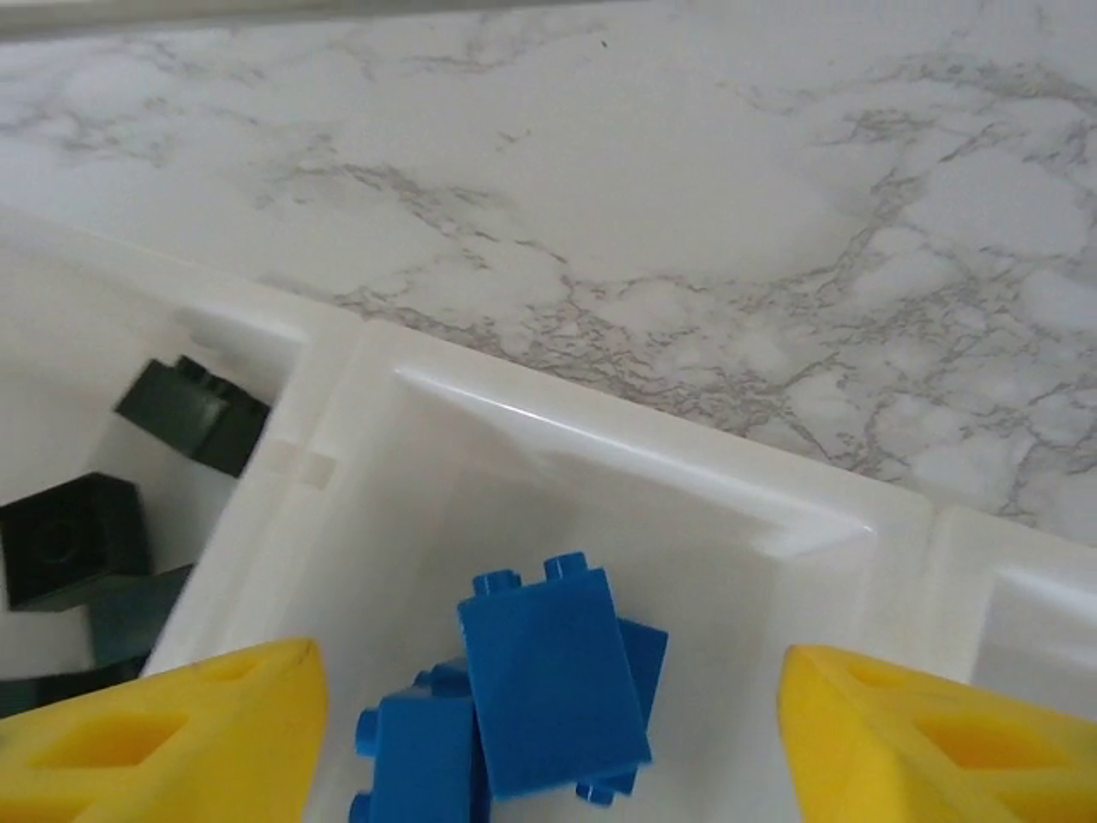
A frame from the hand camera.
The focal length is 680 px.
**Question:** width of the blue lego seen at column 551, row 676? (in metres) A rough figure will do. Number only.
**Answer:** 0.03

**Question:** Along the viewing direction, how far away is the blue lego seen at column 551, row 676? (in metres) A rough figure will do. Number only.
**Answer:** 0.13

